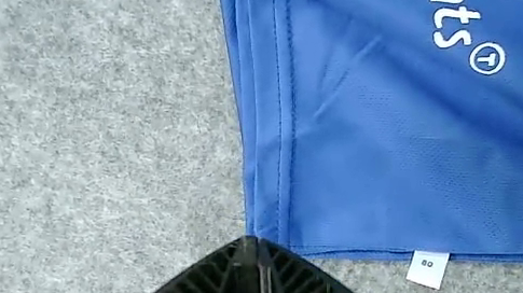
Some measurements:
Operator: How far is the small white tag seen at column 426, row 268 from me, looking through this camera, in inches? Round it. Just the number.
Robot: 8
